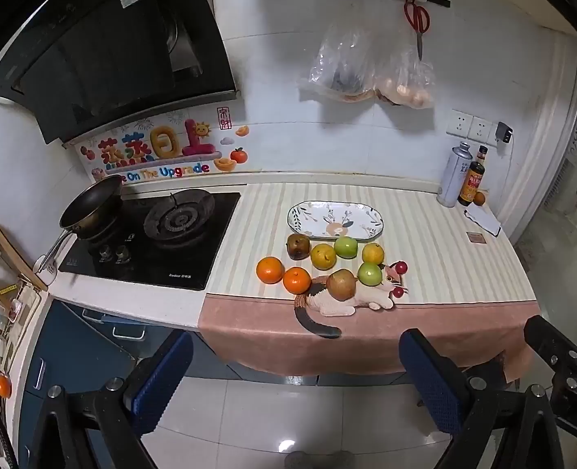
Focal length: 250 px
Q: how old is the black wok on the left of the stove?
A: Can't tell the wok's age from a photo.
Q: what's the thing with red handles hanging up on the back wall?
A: a pair of scissors
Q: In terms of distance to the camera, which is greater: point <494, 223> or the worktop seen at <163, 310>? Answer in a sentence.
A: The farther one is point <494, 223>.
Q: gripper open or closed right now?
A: open
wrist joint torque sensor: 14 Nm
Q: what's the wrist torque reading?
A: The wrist joint torque reads 14 Nm.
